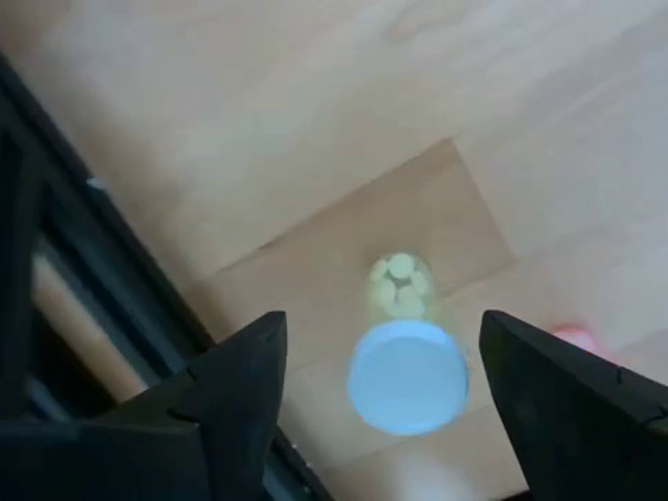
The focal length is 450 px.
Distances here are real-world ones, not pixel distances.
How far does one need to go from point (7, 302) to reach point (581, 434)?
0.12m

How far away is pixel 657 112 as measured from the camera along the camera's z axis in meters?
0.13

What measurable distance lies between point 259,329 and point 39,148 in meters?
0.10

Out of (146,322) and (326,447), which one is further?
(326,447)

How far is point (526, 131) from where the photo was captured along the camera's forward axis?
0.433 feet

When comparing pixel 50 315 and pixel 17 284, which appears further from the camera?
pixel 50 315

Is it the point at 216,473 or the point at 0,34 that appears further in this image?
the point at 0,34

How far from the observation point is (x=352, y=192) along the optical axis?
144 millimetres

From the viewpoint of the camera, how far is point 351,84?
0.13 metres

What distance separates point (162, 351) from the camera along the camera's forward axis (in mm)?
151

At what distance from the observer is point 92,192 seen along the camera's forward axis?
14.5 centimetres

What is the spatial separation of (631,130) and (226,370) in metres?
0.13

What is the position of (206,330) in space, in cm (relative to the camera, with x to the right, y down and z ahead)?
(-4.7, 3.0, 16.7)

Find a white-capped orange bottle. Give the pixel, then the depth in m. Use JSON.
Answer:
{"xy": [404, 365], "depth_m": 0.092}

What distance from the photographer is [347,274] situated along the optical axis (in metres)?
0.15

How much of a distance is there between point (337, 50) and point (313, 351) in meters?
0.10

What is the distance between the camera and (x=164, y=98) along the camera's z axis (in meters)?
0.14

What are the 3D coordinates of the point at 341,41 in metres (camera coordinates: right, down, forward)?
(0.002, -0.060, 0.130)
